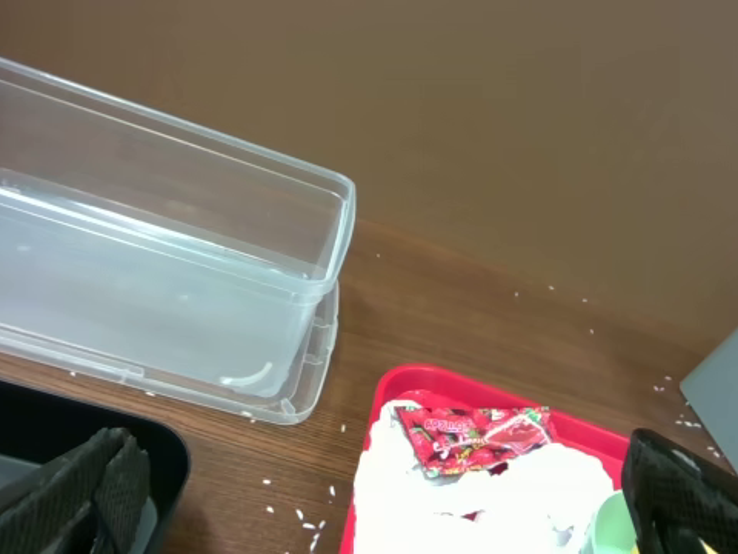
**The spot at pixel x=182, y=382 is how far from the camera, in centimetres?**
31.0 centimetres

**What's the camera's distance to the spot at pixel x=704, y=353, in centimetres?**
61.3 centimetres

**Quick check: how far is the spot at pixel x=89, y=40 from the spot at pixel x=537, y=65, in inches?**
19.0 inches

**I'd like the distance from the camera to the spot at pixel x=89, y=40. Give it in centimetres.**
54.6 centimetres

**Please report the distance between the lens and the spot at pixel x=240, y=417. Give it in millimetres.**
308 millimetres

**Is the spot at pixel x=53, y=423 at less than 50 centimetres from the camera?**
Yep

